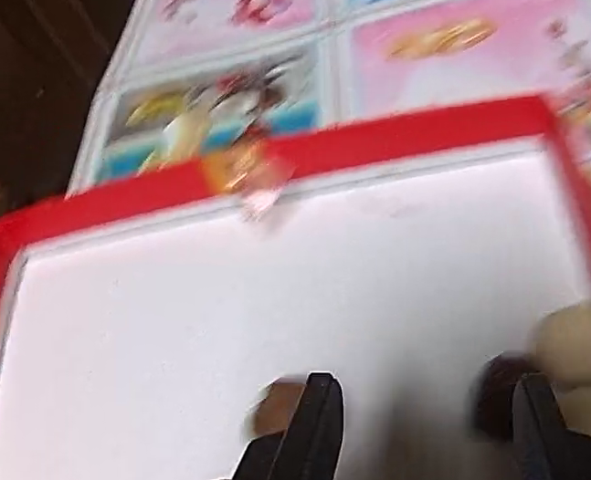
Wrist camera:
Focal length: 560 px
From where the picture was taken, the spot at <407, 443> is about 156 millimetres away.
The spot at <235, 323> sits deeper in the scene than the spot at <273, 443>, by 106 millimetres.
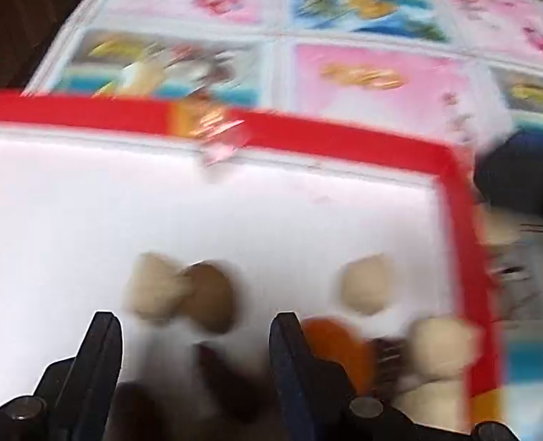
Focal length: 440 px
From where the picture was taken, the spot at <122, 282> is about 165 millimetres away.
The spot at <267, 66> sits deeper in the scene than the spot at <171, 409>, by 125 millimetres.
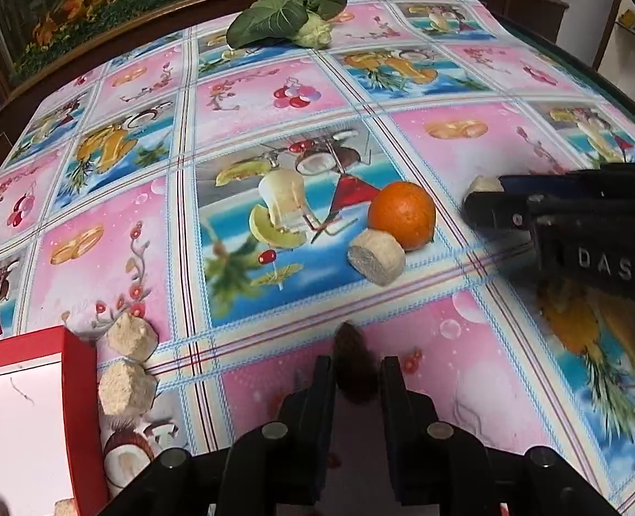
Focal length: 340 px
From where the picture was taken, the spot at <212, 177> is about 212 millimetres away.
The spot at <419, 48> sits deeper in the scene than the spot at <547, 157>, by 122 millimetres.
